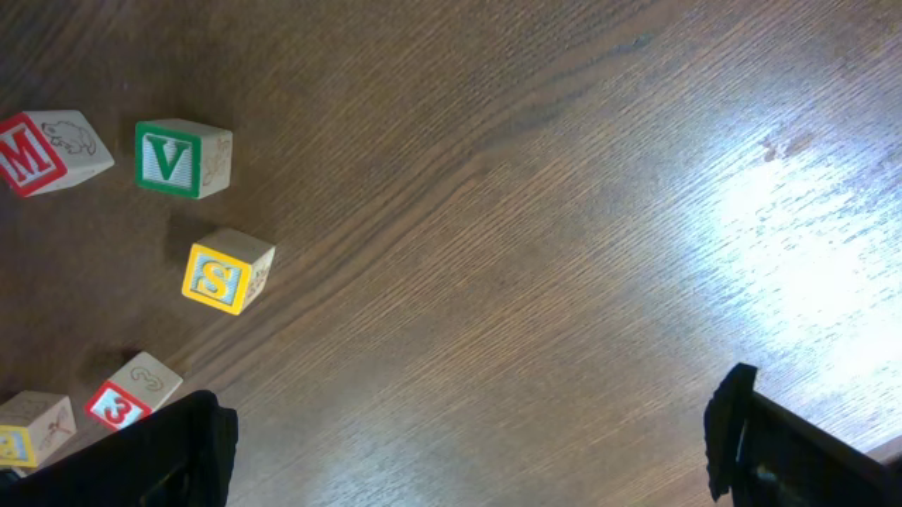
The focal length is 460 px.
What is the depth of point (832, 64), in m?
0.213
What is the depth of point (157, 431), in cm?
7.2
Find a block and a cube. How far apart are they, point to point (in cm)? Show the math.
Block: at (54, 154), depth ≈ 20.7 cm
Cube: at (230, 259), depth ≈ 22.1 cm
Offset in the image plane ≈ 8.8 cm
Depth offset = 22.1 - 20.7 = 1.4 cm
Total distance = √(offset in the image plane² + depth offset²) = √(8.8² + 1.4²) = 8.9 cm
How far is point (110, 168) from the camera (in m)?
0.240
